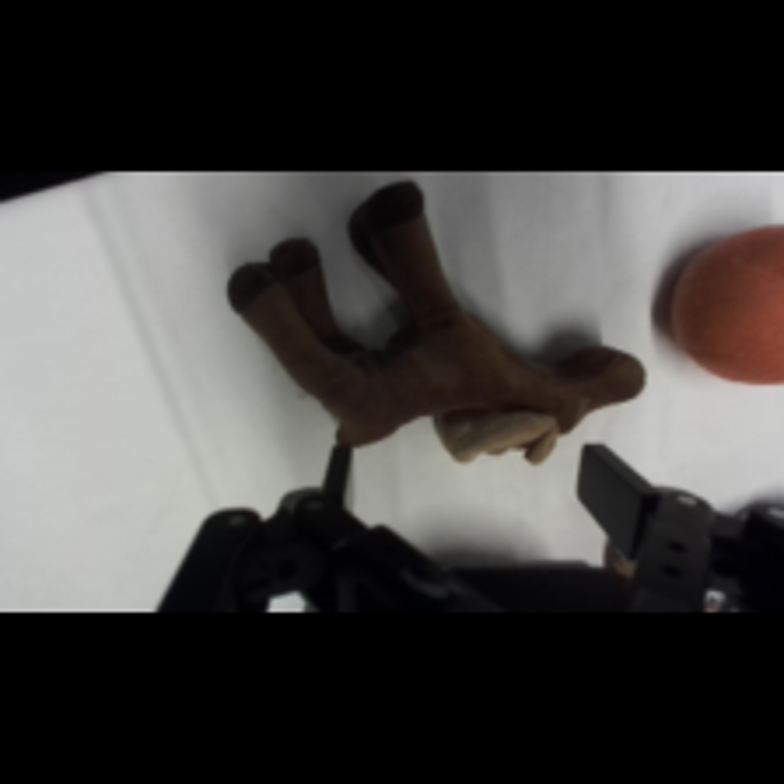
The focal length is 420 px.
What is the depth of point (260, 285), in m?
0.206
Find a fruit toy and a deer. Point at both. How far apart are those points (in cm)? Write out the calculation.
Fruit toy: at (733, 306), depth ~ 23.5 cm
Deer: at (428, 341), depth ~ 22.7 cm
Offset in the image plane ~ 17.1 cm
Depth offset = 23.5 - 22.7 = 0.8 cm
Distance = sqrt(offset in the image plane**2 + depth offset**2) = sqrt(17.1**2 + 0.8**2) = 17.1 cm
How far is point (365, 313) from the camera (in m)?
0.266
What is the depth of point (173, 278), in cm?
24.8
